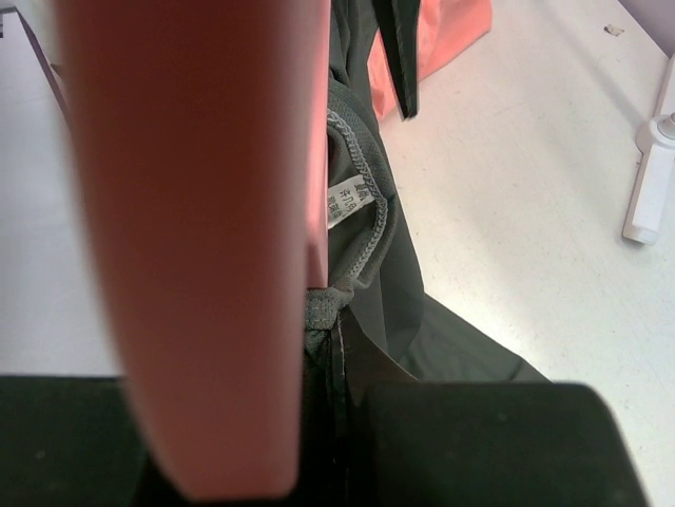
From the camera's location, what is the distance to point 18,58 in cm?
59.0

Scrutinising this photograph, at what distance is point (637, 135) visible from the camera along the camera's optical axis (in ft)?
1.854

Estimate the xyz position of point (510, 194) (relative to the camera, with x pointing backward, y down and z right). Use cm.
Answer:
(-52.4, -8.3, 22.1)

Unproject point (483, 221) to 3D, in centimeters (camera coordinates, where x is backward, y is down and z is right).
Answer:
(-50.7, -4.7, 17.9)

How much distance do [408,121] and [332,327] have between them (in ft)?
1.674

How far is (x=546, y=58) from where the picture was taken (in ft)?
2.060

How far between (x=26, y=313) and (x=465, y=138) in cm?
56.8

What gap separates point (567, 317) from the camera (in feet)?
1.508

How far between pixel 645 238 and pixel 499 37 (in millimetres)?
381

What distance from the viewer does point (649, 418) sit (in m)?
0.418

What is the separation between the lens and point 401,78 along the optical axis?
17.0cm

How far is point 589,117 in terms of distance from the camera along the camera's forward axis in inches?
22.89

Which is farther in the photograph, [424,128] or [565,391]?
[424,128]

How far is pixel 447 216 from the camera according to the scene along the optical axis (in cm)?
50.8

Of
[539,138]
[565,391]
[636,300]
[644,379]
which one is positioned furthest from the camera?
[539,138]

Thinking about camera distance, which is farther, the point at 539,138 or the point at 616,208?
the point at 539,138

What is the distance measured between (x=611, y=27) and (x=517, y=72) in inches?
7.99

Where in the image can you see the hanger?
(191,211)
